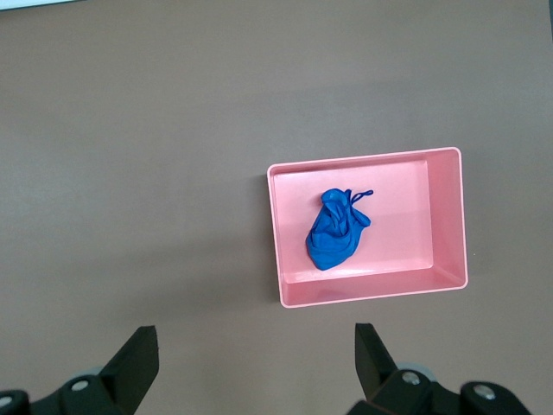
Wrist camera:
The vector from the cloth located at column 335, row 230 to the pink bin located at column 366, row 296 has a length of 12.5 centimeters.
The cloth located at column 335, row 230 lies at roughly 60.6 centimeters from the camera.
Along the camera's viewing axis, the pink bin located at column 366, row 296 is 57.4 centimeters out.
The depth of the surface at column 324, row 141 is 62.8 centimeters.
